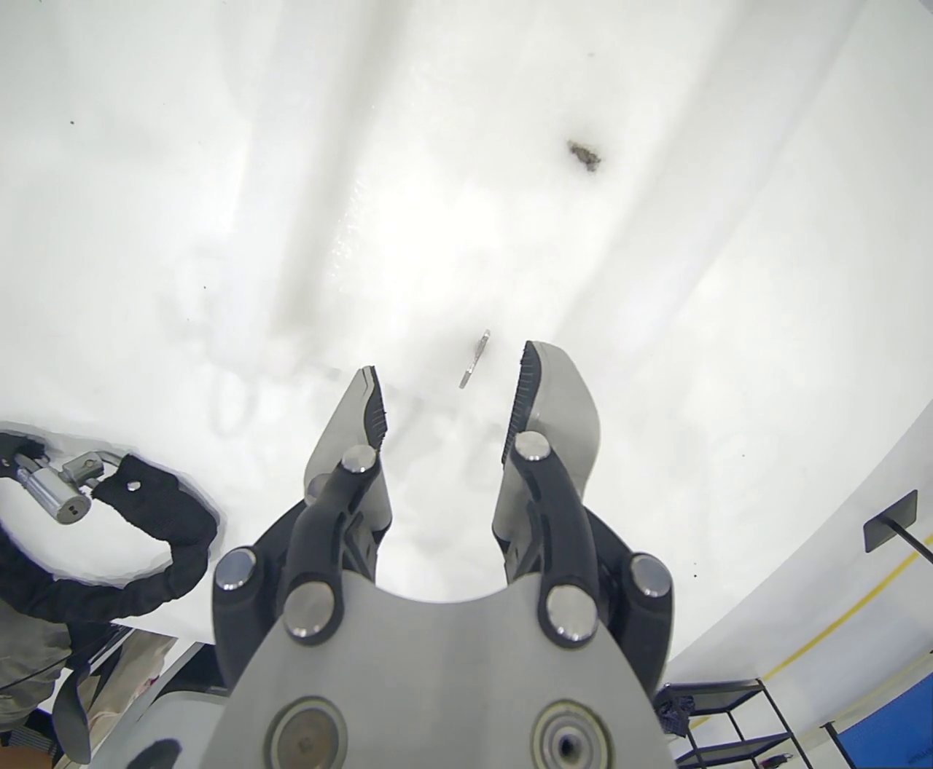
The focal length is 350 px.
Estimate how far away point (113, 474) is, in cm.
20.2
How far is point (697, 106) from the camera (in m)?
0.13
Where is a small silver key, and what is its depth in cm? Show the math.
Pixel: (477, 356)
Opposite edges: (460, 388), (488, 330)
Size in the image = √((488 − 460)² + (388 − 330)²) = 64 px
True size ≈ 3.4 cm
Distance = focal length × true size ÷ size in the image = 350 × 3.4 ÷ 64 = 18.6 cm
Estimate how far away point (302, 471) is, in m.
0.23
